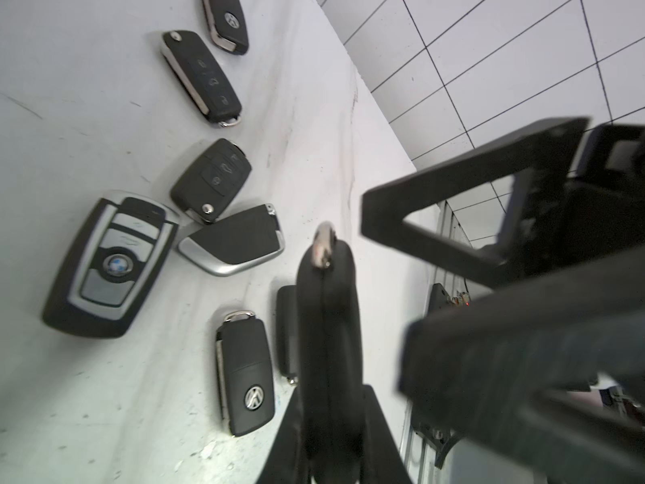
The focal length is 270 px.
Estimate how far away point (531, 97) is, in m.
0.40
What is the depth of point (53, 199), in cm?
13.7
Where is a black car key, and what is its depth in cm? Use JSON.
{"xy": [192, 61], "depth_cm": 19.6}
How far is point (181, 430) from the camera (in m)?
0.15
